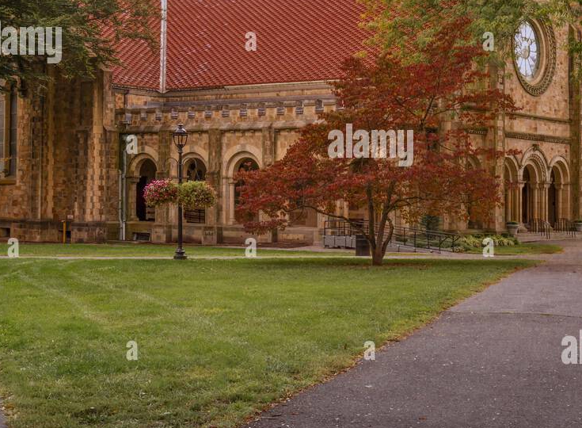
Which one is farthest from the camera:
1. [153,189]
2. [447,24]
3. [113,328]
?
[153,189]

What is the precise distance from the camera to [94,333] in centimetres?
1095

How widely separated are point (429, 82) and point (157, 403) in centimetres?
1456

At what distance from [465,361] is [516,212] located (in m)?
26.8

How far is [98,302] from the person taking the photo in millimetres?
14208

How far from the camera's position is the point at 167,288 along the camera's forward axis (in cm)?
1606

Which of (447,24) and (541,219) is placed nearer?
(447,24)

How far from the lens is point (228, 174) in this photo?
33108mm

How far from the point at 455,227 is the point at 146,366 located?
23148 mm

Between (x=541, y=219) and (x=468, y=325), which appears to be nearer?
(x=468, y=325)

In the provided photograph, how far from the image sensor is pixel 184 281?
17359 mm

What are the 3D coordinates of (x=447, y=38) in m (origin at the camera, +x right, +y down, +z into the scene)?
(4.05, -4.55, 20.91)

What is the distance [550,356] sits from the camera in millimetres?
9493

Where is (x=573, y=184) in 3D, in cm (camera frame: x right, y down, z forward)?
(1318, -137, 3738)

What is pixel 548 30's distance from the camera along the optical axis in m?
36.9

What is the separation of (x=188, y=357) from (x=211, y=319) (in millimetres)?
2622

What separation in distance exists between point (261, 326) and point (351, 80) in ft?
35.9

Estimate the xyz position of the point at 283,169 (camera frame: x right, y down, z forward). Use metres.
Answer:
(-0.19, -1.16, 21.28)

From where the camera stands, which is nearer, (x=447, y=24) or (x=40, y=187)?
(x=447, y=24)

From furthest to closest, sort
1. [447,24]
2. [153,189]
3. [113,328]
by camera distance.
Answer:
[153,189] → [447,24] → [113,328]

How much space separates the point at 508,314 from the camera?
12.7 meters

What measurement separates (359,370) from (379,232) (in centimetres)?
1305

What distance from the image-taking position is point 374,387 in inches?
321
